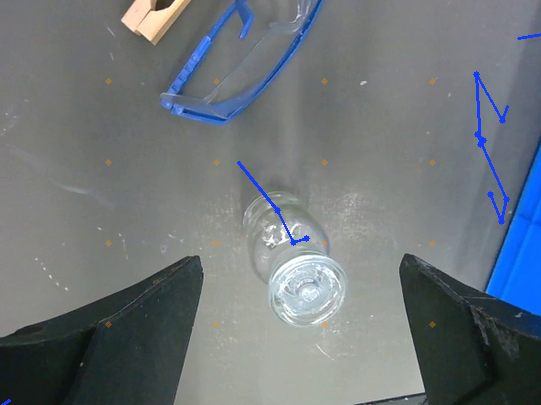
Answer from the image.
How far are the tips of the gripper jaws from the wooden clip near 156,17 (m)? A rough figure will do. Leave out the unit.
0.14

